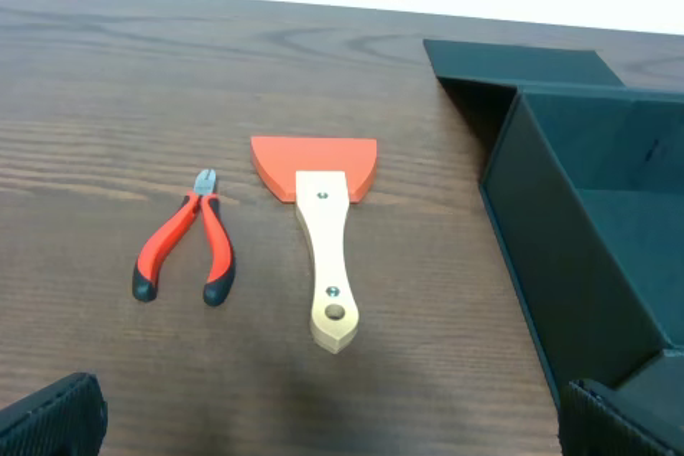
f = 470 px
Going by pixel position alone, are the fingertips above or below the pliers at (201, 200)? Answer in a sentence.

In the picture, the fingertips are below the pliers at (201, 200).

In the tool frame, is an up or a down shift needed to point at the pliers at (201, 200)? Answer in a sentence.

Move the gripper down.

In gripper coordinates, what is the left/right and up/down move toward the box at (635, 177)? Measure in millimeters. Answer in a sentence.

Move the gripper 218 mm right and 36 mm down.

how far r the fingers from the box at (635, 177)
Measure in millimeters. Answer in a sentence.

It measures 333 mm.

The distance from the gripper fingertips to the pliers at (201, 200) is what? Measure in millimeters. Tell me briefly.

228 mm, roughly.

